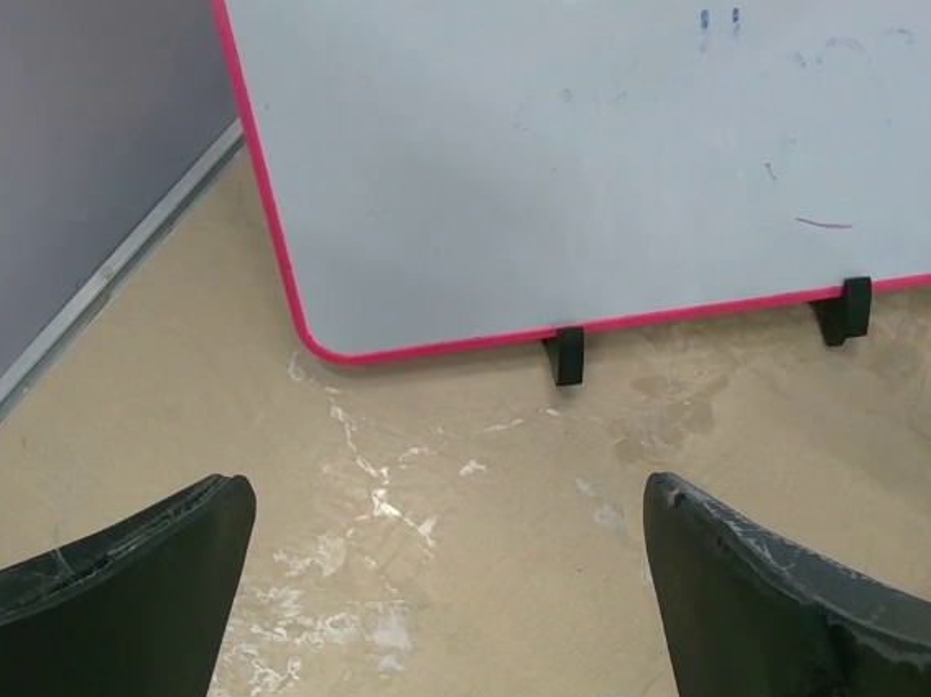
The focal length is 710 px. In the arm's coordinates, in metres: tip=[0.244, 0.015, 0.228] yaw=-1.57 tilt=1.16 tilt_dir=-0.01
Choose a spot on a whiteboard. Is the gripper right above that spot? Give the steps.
Whiteboard: at (599, 150)
Where the gripper would land: (453, 560)
Offset right in the picture ≈ 0.064 m
Offset up in the picture ≈ 0.174 m
Picture right, in the arm's axes = (cos(yaw), sin(yaw)) = (cos(-1.57), sin(-1.57)) = (0.001, -1.000)
Picture up, in the arm's axes = (-sin(yaw), cos(yaw)) = (1.000, 0.001)
Move = offset right × picture right + offset up × picture up = 0.064 × (0.001, -1.000) + 0.174 × (1.000, 0.001) = (0.174, -0.064) m
New position = tip + move = (0.244, 0.015) + (0.174, -0.064) = (0.418, -0.049) m
Distance to move = √(0.174² + (-0.064)²) = 0.185 m
Lined up (within 0.02 m)? 0.185 ≥ 0.02, so no
